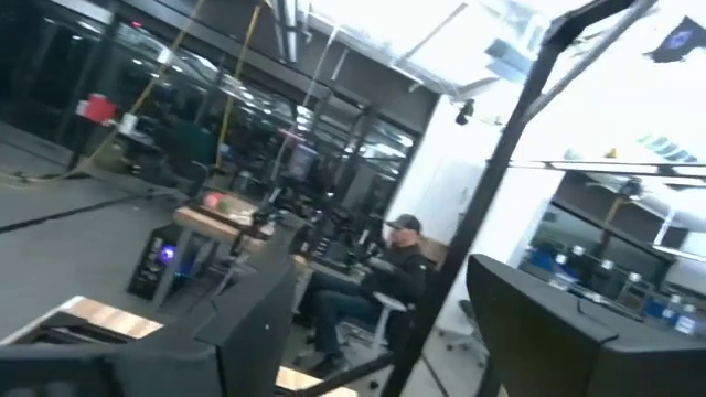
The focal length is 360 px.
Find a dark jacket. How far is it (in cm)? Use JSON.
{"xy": [400, 285], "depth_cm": 246.8}
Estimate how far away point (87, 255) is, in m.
2.75
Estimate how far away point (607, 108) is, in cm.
334.3
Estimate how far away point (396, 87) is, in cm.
509.2
